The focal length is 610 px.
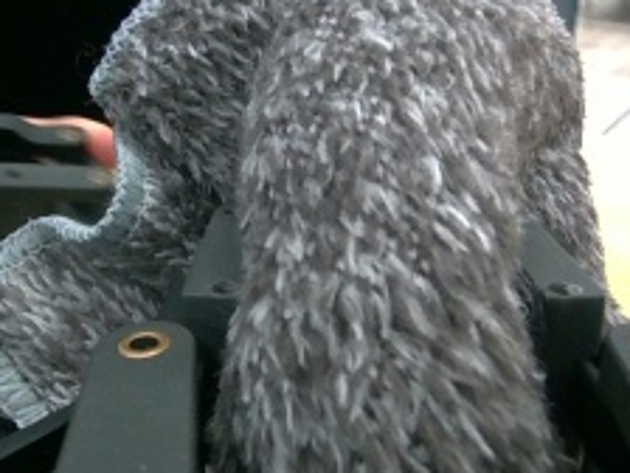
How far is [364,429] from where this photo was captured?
0.061m

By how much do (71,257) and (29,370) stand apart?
24 mm

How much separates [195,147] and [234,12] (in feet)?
0.080

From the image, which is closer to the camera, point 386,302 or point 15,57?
point 386,302

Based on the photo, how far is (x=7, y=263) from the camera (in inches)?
5.07

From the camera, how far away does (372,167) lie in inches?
2.76

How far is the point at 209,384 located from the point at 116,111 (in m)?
0.059

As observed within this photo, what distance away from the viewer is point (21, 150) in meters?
0.185

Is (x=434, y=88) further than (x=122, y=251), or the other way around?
(x=122, y=251)

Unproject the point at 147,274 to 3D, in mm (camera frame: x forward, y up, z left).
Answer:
(122, -7, 33)

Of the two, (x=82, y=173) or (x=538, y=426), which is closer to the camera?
(x=538, y=426)

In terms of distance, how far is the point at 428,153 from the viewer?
71mm

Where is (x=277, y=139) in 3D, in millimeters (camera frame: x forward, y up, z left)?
(77, 12, 5)

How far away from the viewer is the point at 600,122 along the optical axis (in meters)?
1.971

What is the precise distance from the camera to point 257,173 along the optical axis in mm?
78

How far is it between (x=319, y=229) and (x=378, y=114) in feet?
0.052

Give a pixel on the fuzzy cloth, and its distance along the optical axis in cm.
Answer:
[383, 195], 6.9 cm

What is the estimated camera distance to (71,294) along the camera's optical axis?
12.4 cm
